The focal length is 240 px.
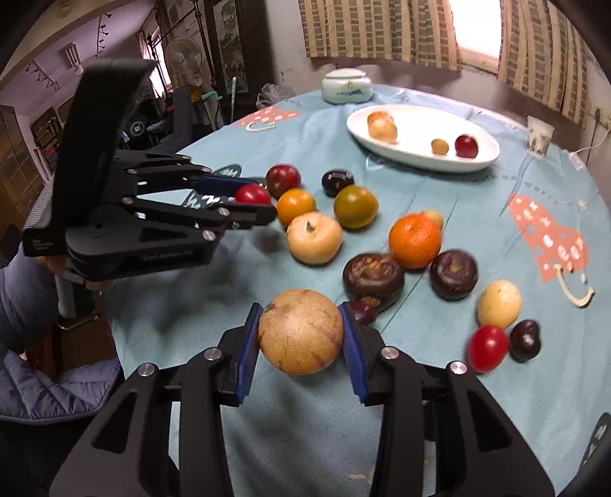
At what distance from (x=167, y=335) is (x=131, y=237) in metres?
0.112

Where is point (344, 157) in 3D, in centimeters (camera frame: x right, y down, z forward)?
(5.8, -12.7, 30.5)

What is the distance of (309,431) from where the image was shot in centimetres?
10.8

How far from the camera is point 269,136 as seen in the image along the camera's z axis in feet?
1.297

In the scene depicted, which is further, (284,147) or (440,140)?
(284,147)

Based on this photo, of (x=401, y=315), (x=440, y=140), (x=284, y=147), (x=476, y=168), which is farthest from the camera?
(x=284, y=147)

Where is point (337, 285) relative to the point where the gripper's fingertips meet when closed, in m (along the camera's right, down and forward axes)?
(0.025, -0.009, 0.047)

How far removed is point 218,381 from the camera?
0.065 meters

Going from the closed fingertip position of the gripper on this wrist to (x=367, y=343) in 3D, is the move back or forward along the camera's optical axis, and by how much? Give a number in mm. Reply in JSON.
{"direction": "back", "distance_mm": 46}

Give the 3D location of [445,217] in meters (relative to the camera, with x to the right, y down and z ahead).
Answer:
(0.144, -0.033, 0.205)

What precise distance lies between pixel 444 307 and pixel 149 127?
416.5 cm

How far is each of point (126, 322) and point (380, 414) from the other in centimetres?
22.4

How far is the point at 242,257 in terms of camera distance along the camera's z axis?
20.8 centimetres

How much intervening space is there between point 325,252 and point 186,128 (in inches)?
84.26

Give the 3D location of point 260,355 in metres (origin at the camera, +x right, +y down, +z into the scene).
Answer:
(-0.028, 0.071, 0.145)

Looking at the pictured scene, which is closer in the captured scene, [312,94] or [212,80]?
[312,94]

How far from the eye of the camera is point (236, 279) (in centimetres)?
19.2

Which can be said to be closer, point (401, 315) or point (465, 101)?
point (401, 315)

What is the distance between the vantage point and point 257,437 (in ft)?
0.351

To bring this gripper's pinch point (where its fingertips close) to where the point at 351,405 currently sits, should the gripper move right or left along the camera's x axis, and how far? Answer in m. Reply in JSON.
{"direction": "right", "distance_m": 0.028}

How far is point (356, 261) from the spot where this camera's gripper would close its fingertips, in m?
0.058

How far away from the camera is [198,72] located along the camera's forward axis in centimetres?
157.5

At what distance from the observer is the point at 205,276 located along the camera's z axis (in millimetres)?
197

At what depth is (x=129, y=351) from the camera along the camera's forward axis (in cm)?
14.9

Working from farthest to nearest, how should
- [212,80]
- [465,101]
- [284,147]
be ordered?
[212,80] → [465,101] → [284,147]

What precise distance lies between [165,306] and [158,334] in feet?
0.092

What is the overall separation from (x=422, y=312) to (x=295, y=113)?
0.493 meters
